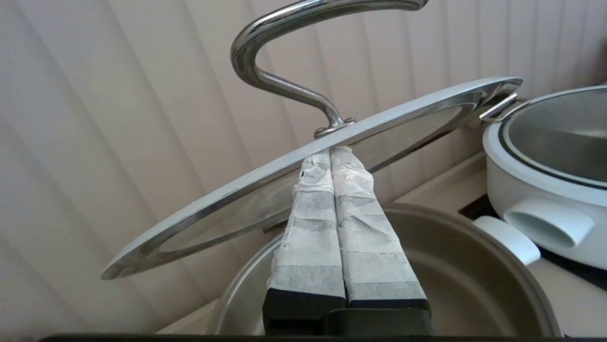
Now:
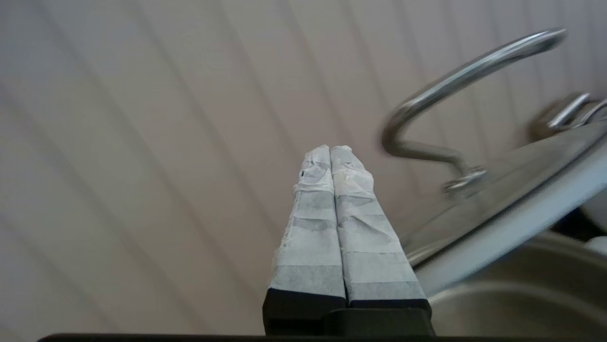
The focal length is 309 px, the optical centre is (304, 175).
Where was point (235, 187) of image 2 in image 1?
[153, 125]
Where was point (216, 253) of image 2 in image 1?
[126, 188]
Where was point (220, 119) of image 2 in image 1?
[143, 52]
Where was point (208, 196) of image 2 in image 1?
[122, 129]
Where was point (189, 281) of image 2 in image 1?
[95, 212]
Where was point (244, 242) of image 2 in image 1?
[158, 182]
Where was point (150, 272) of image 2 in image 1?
[50, 196]
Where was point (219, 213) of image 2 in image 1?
[133, 149]
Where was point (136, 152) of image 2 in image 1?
[43, 68]
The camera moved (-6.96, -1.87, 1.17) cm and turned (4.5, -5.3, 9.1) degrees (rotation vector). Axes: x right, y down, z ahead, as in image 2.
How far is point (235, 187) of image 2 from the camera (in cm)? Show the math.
Same point in image 1: (153, 125)
Lens distortion: small
With the camera's turn undone = (153, 125) rotated by (-4.5, 5.3, -9.1) degrees = (184, 172)
Disparity in x = 184 − 235 = -51 px
Pixels from centre = 184 − 304 = -120 px
Depth = (focal length × move right − pixels from centre × move ahead) / disparity = (309 × (-6.96) − (-120) × 1.17) / (-51) = (-2150.64 − (-140.4)) / (-51) = -2010.24 / (-51) = 39.4 cm
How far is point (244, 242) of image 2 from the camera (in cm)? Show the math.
Same point in image 1: (158, 182)
Lens distortion: small
With the camera's turn undone = (158, 182) rotated by (-4.5, 5.3, -9.1) degrees = (195, 226)
Disparity in x = 195 − 244 = -49 px
Pixels from centre = 195 − 304 = -109 px
Depth = (focal length × move right − pixels from centre × move ahead) / disparity = (309 × (-6.96) − (-109) × 1.17) / (-49) = (-2150.64 − (-127.53)) / (-49) = -2023.11 / (-49) = 41.3 cm
